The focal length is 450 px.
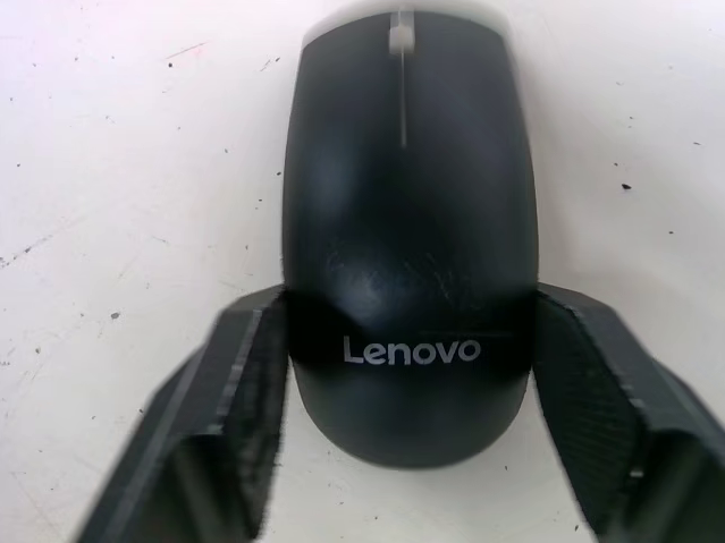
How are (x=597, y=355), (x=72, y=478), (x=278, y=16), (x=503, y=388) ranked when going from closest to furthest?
(x=597, y=355) → (x=503, y=388) → (x=72, y=478) → (x=278, y=16)

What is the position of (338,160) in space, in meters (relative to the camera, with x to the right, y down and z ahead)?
(-0.005, -0.022, 0.088)

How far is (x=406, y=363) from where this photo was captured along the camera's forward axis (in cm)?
8.0

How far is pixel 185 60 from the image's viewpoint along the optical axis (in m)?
0.13

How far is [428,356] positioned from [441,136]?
0.04 metres

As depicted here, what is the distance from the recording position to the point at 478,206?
0.08m

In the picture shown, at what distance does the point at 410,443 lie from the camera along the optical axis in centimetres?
8.5

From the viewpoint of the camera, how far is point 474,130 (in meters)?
0.09

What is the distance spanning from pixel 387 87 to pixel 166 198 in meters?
0.07

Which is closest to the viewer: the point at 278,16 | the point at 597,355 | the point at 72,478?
the point at 597,355

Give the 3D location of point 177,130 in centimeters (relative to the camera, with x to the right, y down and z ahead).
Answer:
(-5.5, -4.1, 12.8)

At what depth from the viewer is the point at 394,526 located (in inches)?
3.82

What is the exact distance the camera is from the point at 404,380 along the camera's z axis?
0.264 feet

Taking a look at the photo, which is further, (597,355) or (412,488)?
(412,488)

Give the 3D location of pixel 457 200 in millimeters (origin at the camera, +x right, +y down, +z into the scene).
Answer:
(18, -13, 83)

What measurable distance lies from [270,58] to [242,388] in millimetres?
106

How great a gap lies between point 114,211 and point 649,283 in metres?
0.14

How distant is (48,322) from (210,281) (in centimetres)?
4.7

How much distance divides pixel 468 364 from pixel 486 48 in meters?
0.07

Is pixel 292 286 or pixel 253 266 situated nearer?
pixel 292 286

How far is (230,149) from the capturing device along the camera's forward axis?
0.12 metres

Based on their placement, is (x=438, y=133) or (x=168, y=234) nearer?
(x=438, y=133)

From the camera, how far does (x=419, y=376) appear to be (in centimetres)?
8.0
